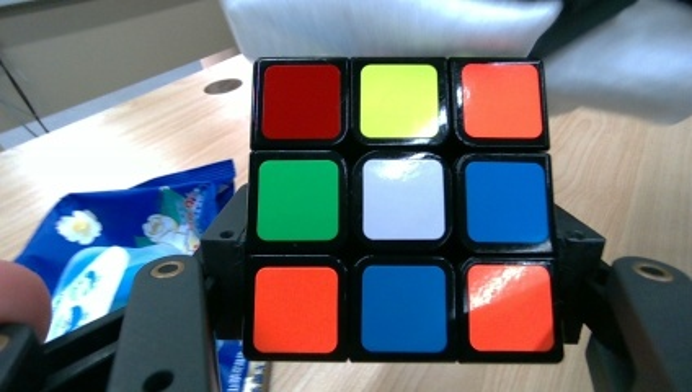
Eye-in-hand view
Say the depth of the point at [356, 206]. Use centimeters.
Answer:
Roughly 7 centimeters.
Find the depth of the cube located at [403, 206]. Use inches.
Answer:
Depth: 3 inches.
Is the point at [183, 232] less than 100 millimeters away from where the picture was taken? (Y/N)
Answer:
N
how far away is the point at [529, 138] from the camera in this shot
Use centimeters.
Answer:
Approximately 7 centimeters.
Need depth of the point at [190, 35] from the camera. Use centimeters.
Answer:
The camera is 164 centimeters from the point at [190, 35].
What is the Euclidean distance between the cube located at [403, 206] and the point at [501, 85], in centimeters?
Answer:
It's about 3 centimeters.
